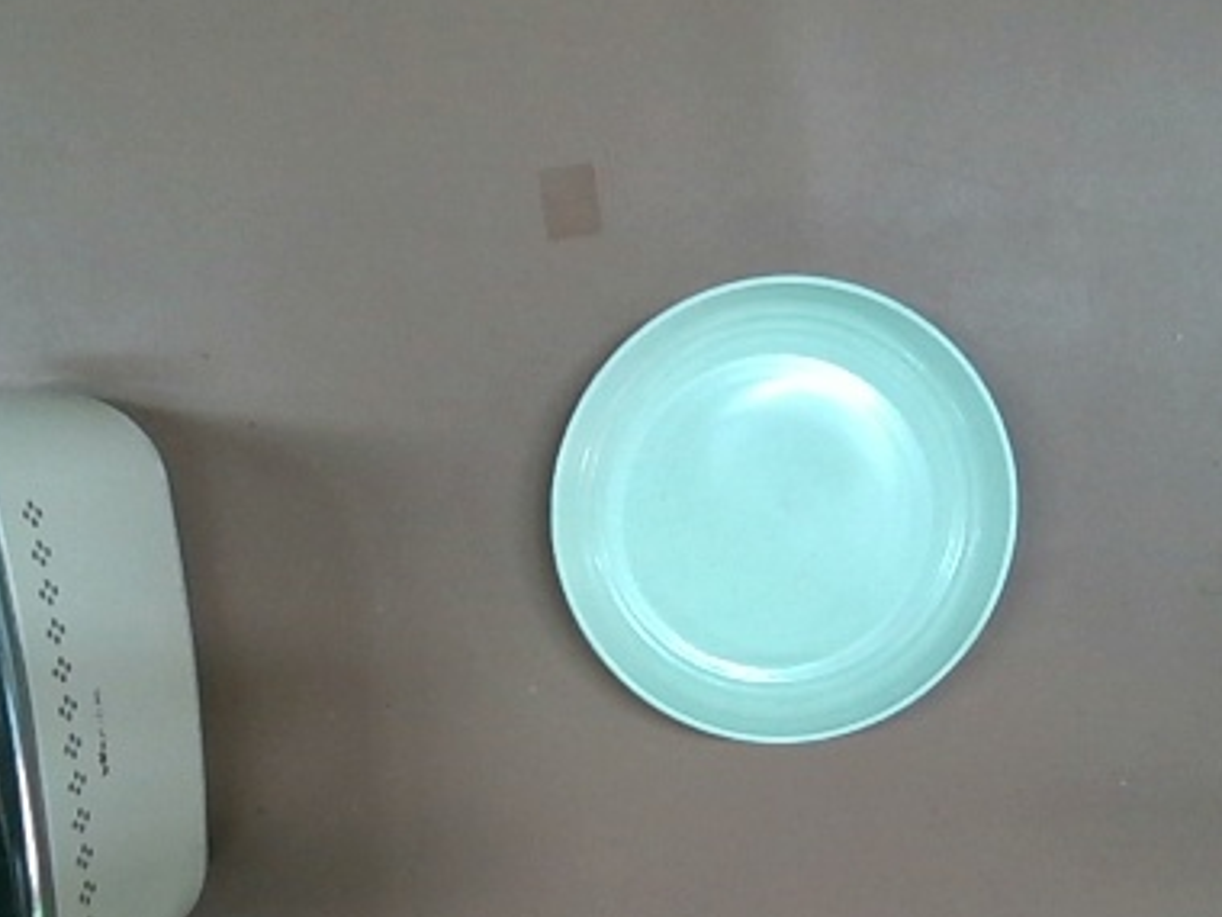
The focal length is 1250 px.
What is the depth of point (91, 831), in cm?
43.7
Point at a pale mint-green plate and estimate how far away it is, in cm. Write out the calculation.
Pixel: (789, 500)
Edges: (551, 509), (1014, 509)
Apparent size = 1014 − 551 = 463 px
Actual size ≈ 20.0 cm
Distance = focal length × actual size ÷ apparent size = 1250 × 20.0 ÷ 463 = 54.0 cm
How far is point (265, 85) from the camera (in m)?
0.526
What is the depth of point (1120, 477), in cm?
55.3
